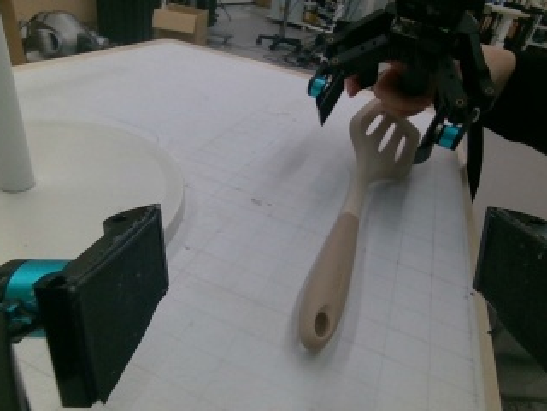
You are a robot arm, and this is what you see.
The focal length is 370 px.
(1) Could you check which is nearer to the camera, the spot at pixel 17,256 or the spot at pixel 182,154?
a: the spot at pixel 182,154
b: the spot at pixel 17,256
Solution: b
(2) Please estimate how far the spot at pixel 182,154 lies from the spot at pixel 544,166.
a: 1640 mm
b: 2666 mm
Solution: b
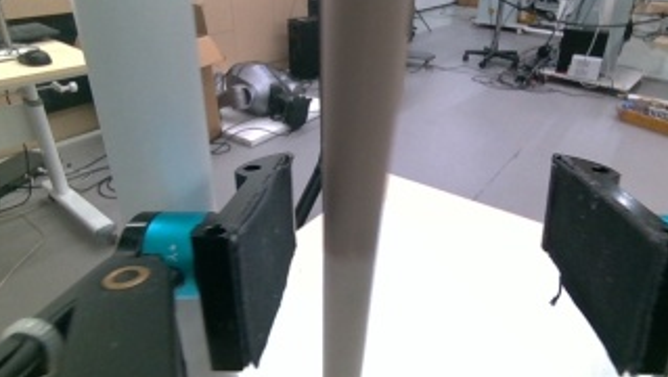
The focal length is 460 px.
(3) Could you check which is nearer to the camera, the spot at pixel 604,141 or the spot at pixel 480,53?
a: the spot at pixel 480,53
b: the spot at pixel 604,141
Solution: b
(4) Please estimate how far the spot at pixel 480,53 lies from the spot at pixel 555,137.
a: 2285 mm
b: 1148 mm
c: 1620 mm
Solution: c
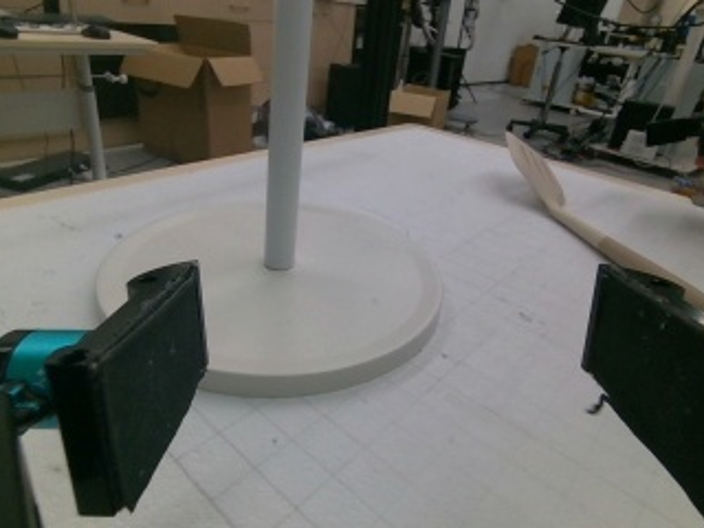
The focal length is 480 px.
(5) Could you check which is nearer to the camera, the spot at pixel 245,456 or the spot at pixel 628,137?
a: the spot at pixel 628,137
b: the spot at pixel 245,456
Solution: b
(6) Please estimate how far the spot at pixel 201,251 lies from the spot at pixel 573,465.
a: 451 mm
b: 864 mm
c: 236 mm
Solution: c
